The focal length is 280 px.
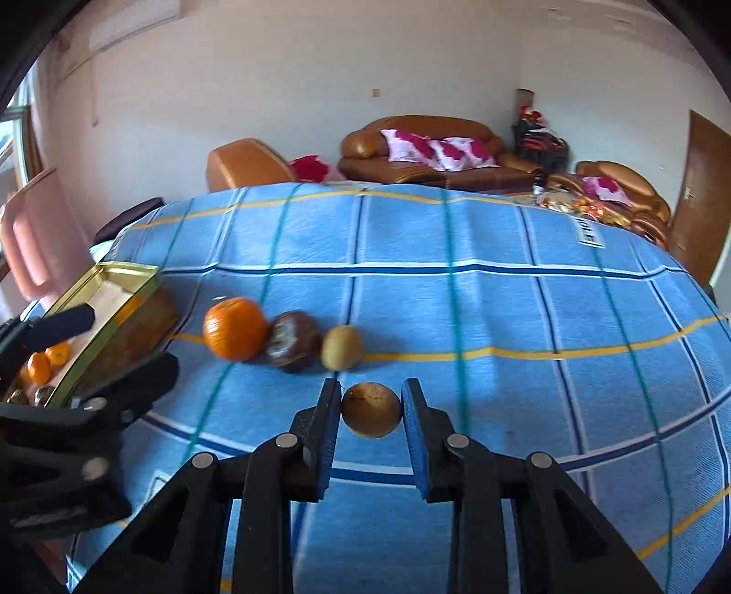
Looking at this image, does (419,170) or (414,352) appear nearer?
(414,352)

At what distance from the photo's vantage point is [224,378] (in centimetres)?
17.2

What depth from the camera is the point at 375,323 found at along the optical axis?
0.202 meters

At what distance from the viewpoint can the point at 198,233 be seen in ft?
0.889

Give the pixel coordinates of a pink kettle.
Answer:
[32,237]

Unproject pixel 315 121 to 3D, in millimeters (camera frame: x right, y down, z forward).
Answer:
(-469, -1707, 2032)

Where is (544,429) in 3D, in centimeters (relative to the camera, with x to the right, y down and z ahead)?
(10.3, 6.8, 13.1)

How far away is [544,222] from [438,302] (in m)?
0.145

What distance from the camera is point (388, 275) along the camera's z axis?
0.224 metres

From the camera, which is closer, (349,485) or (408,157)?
(349,485)

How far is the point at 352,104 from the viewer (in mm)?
2067

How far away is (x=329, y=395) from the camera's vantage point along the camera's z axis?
10.2 centimetres

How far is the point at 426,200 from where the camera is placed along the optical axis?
0.815 ft

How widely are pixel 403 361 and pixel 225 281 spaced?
0.589ft

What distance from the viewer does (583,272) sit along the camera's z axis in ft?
0.650

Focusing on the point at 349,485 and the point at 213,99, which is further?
the point at 213,99

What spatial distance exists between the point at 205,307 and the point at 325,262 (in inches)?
4.63

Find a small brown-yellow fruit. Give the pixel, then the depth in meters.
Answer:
(371, 410), 0.110 meters

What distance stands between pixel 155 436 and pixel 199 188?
2445 mm
